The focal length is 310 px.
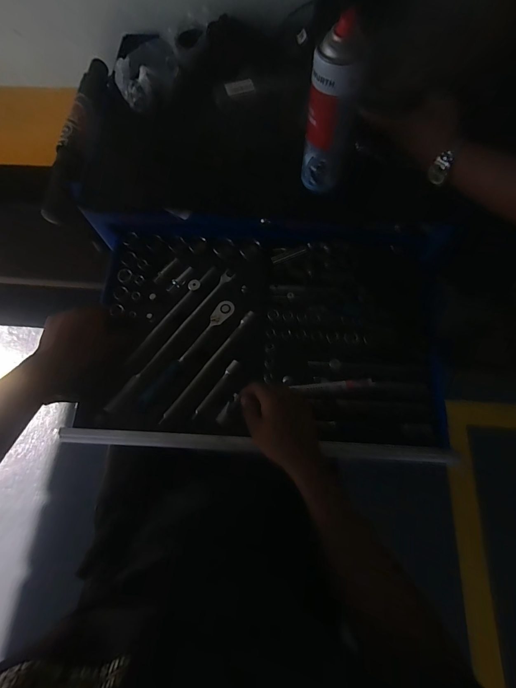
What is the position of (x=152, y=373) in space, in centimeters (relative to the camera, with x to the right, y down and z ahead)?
(-18.2, 5.2, 53.4)

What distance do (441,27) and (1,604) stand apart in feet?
6.346

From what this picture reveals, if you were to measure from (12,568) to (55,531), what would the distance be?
0.576 ft

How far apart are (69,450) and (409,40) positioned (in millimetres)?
1613

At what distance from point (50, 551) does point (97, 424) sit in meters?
1.108

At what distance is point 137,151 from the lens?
0.567 metres

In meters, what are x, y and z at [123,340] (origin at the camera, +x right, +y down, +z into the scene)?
(-0.235, -0.007, 0.542)

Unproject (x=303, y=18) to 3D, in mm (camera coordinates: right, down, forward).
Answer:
(88, -632, 601)

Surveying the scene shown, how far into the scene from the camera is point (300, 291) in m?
0.577

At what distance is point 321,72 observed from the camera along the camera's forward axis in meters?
0.387

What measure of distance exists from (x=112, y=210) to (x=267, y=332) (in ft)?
1.201

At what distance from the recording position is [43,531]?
123.2 cm

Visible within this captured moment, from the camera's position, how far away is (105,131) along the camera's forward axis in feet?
1.831

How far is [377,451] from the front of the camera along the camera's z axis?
46.9cm

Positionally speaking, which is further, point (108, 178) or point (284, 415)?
point (108, 178)

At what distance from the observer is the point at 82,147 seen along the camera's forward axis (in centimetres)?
61.2

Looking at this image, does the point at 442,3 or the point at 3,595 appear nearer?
the point at 442,3

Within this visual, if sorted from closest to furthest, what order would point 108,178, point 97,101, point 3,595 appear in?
point 108,178, point 97,101, point 3,595

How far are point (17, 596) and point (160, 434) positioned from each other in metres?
1.241

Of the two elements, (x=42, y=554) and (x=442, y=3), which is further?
(x=42, y=554)

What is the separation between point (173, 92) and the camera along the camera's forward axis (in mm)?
597

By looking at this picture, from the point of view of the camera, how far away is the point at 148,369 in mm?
537

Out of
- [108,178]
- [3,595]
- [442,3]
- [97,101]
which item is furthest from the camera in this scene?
[3,595]
